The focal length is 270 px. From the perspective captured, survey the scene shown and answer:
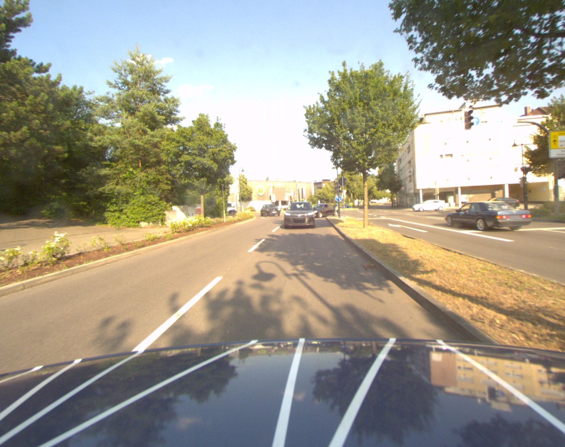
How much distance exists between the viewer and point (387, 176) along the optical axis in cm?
5764

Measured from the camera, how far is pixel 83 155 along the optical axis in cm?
1918

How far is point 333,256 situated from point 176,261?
4.73 metres

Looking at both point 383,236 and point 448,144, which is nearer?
point 383,236

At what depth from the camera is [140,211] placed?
16.9m

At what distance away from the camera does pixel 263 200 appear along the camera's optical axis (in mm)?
75184

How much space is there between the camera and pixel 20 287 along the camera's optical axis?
19.4 ft

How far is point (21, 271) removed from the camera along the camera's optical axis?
6.82 metres

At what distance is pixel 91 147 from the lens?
646 inches

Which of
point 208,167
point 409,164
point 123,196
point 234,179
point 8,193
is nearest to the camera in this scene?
point 208,167

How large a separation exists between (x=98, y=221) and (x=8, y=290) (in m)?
15.1

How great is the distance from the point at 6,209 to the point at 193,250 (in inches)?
754

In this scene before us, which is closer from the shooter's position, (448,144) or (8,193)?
(8,193)

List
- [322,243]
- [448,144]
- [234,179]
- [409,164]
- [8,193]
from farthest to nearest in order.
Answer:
1. [409,164]
2. [448,144]
3. [234,179]
4. [8,193]
5. [322,243]

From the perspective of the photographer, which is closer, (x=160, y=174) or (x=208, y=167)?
(x=208, y=167)

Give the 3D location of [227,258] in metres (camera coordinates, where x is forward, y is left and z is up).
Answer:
(8.72, 1.70, -1.07)

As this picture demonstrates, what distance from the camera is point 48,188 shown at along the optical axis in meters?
20.2

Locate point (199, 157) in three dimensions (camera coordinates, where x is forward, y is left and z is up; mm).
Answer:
(15341, 4636, 3745)

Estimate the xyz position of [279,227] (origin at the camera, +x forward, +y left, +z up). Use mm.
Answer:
(17879, 122, -259)

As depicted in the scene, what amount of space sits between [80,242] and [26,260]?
6203 mm

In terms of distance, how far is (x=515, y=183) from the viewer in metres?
39.4

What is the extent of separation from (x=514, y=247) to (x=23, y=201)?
28.4 meters

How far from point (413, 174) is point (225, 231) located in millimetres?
39483
